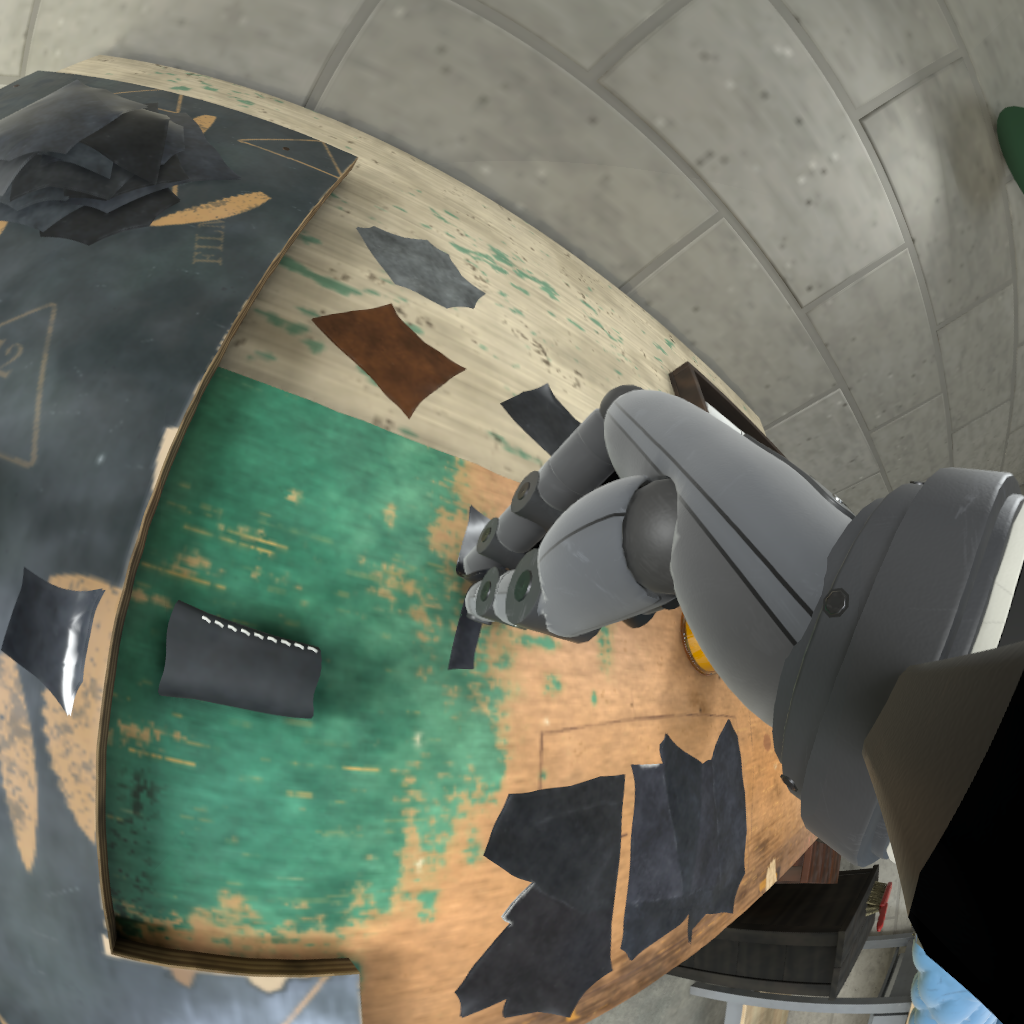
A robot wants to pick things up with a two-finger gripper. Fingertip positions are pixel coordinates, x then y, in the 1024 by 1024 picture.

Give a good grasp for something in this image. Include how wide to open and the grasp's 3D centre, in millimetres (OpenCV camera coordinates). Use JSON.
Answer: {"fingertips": [[231, 742], [253, 597]], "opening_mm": 47, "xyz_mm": [-84, 48, 115]}

